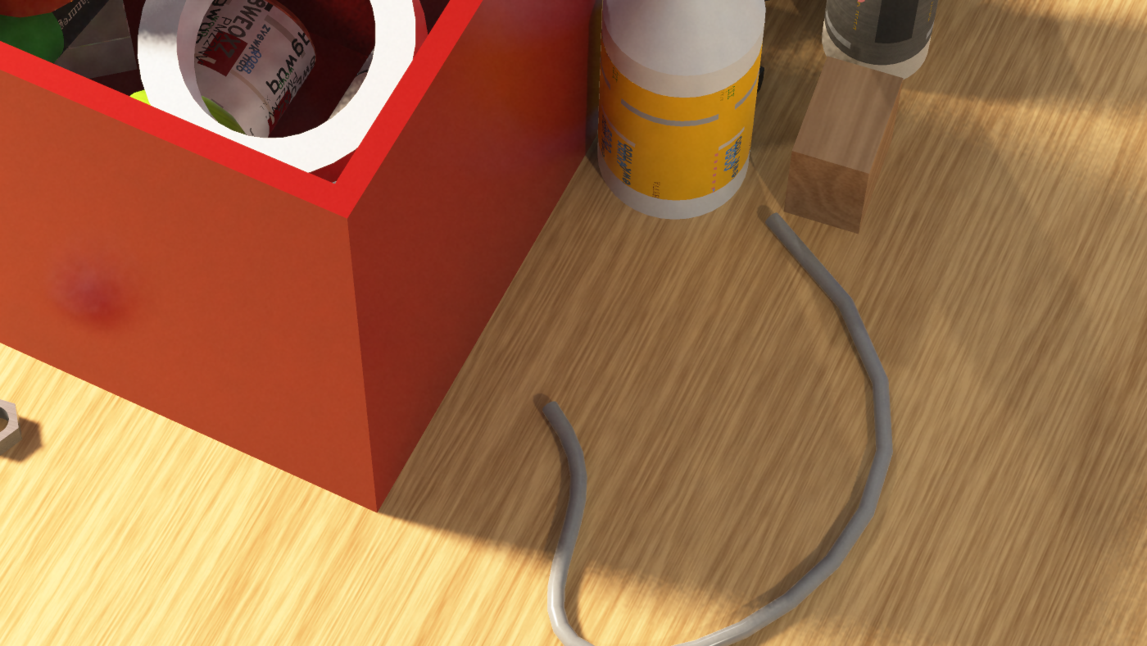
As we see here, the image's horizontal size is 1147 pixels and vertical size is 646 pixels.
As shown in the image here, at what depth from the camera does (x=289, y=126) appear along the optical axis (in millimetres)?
1272

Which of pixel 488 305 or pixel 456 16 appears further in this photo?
pixel 488 305

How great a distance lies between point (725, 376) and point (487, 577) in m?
0.13

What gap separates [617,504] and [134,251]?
8.82 inches

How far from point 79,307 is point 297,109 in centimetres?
16.5

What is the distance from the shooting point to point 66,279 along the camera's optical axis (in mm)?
1140

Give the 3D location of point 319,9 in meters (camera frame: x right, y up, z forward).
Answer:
(-0.108, 0.133, 1.278)

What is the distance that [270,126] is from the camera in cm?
124.2

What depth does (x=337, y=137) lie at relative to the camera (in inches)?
43.43

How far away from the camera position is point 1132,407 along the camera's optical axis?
1.21 m

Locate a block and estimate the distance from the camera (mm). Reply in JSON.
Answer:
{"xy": [842, 144], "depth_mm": 1219}

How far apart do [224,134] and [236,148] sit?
104mm

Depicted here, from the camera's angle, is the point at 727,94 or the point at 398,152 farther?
the point at 727,94

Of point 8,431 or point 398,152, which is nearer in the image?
point 398,152

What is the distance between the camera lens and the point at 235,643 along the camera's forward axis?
1.16 metres

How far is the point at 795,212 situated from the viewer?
1.25 metres

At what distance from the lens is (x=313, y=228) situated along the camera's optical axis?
3.320 ft

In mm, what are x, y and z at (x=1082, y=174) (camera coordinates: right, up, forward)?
(215, 63, 1269)
